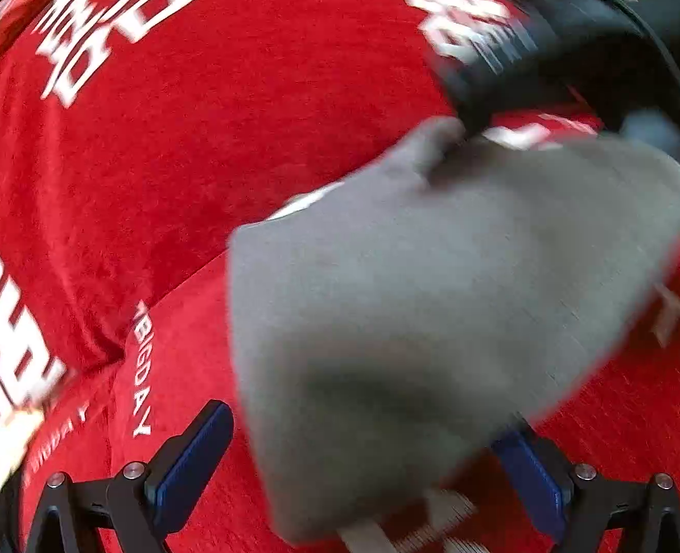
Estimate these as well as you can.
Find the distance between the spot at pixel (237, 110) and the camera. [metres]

0.277 metres.

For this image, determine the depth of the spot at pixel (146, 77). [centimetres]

23.5 centimetres.

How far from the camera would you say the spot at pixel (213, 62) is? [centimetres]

24.9 centimetres.

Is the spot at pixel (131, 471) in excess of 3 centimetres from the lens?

Yes.

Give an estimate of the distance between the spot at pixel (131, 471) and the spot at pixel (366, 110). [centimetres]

35.5 centimetres.

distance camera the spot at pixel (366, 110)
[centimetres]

31.4 centimetres.

